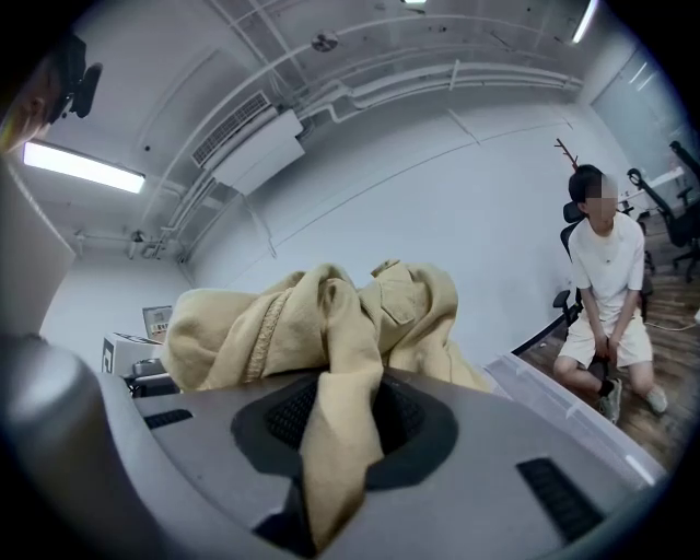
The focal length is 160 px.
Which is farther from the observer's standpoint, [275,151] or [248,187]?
[248,187]

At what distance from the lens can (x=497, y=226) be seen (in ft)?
3.825

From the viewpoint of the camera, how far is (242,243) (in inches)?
73.30

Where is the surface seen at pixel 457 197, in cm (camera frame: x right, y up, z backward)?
(101.5, 79.5, -126.7)

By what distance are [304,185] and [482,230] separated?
187.1 cm

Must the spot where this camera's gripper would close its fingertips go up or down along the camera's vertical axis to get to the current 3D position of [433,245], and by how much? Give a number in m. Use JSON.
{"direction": "up", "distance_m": 0.381}

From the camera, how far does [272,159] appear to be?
1.364 metres

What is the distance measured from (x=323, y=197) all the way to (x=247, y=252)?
3.713 ft

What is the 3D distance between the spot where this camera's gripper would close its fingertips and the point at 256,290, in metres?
2.018

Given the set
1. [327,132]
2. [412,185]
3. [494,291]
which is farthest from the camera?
[327,132]

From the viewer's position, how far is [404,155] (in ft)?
4.595

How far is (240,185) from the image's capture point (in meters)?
1.450

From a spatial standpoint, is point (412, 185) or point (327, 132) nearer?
point (412, 185)

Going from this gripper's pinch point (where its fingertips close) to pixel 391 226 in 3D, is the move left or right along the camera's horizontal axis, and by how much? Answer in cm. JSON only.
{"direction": "right", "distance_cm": 39.6}

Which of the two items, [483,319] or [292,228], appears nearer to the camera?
[483,319]

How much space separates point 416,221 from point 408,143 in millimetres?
924

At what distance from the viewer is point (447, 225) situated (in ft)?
4.253

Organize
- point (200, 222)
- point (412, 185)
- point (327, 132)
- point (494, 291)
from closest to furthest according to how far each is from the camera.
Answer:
point (494, 291) < point (412, 185) < point (327, 132) < point (200, 222)

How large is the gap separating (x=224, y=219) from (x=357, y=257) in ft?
6.551

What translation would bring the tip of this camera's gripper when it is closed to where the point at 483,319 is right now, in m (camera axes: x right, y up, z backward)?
(1.210, -0.275, -1.098)

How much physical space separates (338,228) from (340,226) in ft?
0.079

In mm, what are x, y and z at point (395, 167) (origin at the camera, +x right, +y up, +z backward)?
(472, 1155, -1425)

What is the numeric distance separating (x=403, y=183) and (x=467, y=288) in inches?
44.82

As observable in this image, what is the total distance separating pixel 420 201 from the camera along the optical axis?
4.472ft

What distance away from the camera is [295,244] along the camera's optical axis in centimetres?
167.9

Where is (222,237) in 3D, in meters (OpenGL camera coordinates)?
(-1.765, 0.634, -1.949)

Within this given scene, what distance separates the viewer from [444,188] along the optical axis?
130.0 cm
